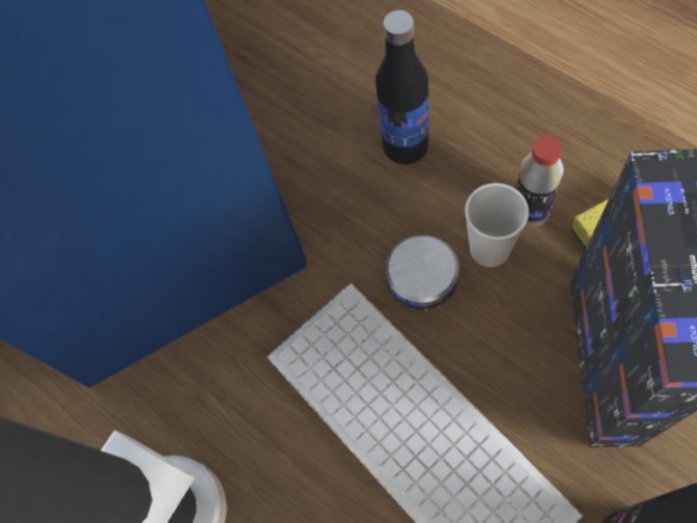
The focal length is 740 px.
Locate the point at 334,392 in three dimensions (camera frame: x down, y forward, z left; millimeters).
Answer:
(146, 827, 15)

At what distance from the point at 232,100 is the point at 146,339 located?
1.196ft

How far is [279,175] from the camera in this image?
961 mm

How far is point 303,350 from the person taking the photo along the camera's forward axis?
848mm

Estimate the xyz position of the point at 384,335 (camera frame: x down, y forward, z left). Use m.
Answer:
(0.085, 0.845, -0.041)

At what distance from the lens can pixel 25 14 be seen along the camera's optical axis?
43.6cm

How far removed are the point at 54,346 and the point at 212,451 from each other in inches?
8.06

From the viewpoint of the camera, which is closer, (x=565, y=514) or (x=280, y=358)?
(x=565, y=514)

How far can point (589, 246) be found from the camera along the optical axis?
75.6 cm

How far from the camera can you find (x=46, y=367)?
89.0 cm

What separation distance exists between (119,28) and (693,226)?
1.440 ft

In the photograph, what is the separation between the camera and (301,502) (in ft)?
2.62

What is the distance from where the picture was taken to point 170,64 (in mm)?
524

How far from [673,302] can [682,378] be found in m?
0.06

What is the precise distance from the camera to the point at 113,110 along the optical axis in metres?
0.53

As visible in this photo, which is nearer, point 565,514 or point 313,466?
point 565,514

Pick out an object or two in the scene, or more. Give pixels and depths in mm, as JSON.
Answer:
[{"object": "cup", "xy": [495, 219], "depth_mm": 869}, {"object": "keyboard", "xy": [412, 421], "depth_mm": 803}, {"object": "bottle", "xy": [540, 179], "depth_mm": 796}]
